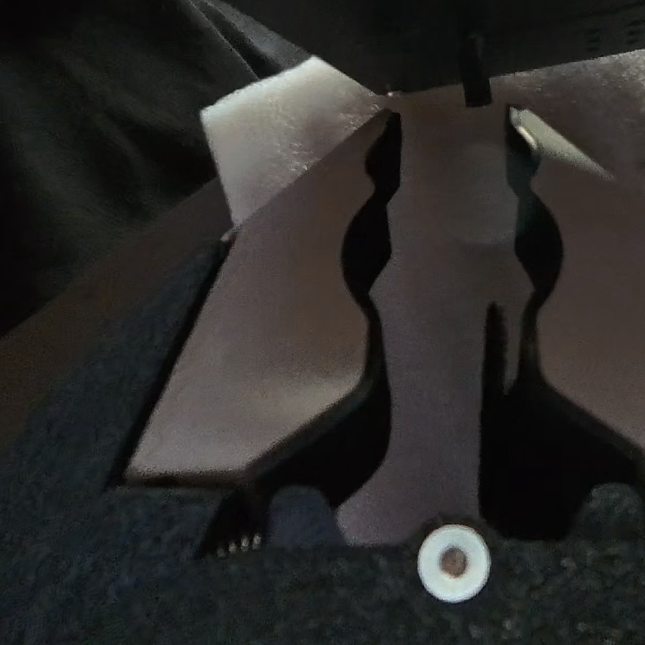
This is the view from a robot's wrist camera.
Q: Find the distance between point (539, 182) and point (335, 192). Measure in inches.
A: About 1.4 inches.
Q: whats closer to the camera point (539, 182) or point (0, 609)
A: Point (0, 609).
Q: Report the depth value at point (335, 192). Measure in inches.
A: About 4.1 inches.
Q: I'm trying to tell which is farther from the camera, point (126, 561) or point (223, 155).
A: Point (223, 155).
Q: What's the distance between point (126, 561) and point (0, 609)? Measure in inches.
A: About 0.4 inches.
